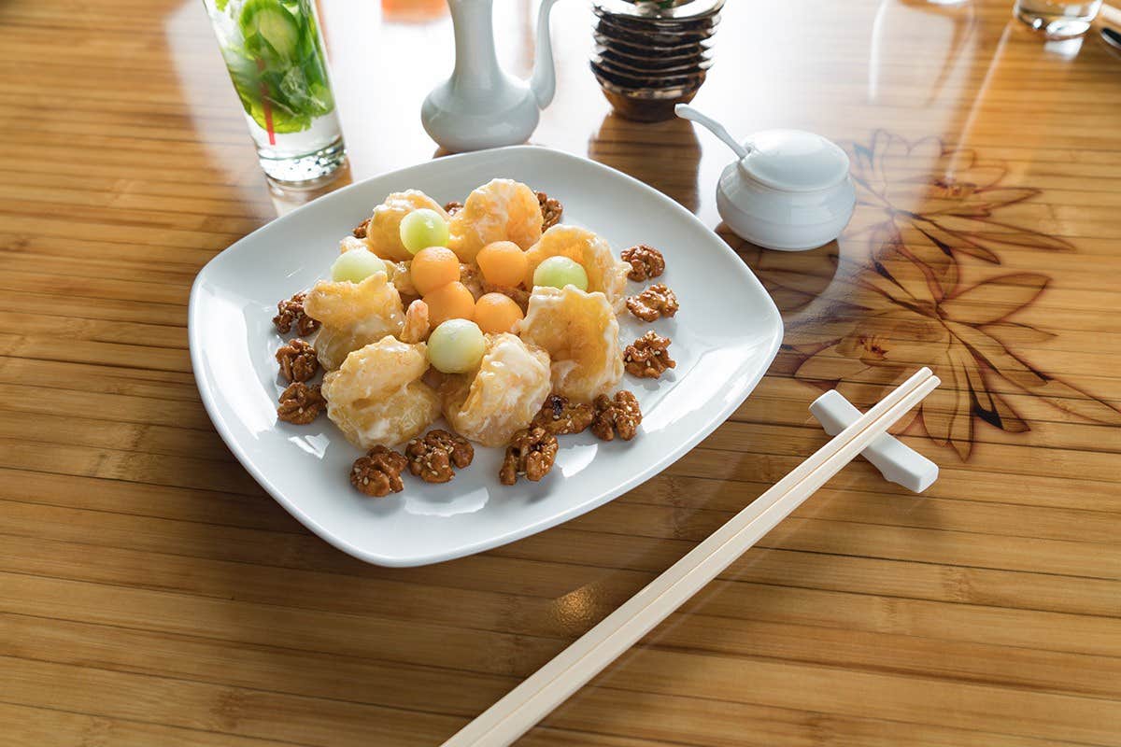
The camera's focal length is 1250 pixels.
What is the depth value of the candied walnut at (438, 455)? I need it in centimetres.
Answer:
52.9
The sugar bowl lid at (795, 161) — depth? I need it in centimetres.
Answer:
63.9
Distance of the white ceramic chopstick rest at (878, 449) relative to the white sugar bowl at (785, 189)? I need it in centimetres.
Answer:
15.5
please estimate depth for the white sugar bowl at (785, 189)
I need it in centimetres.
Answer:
63.7
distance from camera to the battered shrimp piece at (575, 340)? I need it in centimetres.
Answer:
55.7
